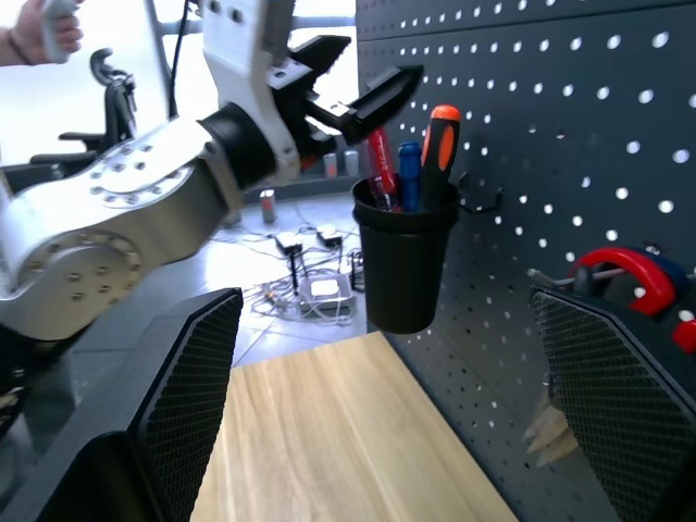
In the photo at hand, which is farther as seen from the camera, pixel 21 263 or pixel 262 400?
pixel 262 400

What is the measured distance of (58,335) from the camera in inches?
7.98

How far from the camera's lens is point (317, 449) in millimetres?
454

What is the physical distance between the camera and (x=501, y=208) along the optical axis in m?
0.31

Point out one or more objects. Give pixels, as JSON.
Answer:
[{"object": "cup", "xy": [405, 266]}]

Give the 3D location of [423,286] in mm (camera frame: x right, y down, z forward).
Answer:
(61, 19, 323)

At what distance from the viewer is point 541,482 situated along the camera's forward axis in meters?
0.34

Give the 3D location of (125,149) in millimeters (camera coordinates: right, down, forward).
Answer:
(-111, -57, 217)

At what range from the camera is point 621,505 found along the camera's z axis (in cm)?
7.2

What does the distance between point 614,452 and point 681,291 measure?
0.470 ft

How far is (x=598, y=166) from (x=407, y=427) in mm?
346

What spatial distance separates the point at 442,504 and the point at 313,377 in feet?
0.73

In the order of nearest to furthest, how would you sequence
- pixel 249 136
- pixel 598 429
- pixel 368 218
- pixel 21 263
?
pixel 598 429 < pixel 21 263 < pixel 249 136 < pixel 368 218

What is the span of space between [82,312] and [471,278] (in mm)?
292

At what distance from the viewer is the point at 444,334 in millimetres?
449

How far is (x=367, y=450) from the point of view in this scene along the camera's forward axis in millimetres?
449

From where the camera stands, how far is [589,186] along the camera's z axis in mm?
236

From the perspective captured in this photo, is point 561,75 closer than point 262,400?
Yes
